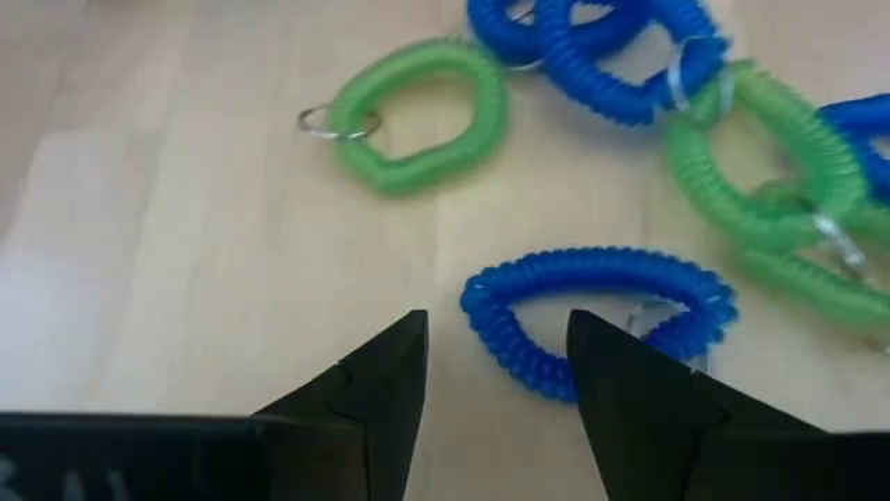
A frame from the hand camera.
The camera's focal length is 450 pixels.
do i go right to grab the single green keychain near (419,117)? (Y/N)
N

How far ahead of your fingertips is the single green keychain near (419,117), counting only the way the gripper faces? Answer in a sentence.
Ignoring sideways offset, the single green keychain near (419,117) is ahead of the fingertips along the gripper's axis by 5.0 centimetres.

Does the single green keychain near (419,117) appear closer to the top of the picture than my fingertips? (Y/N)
Y.

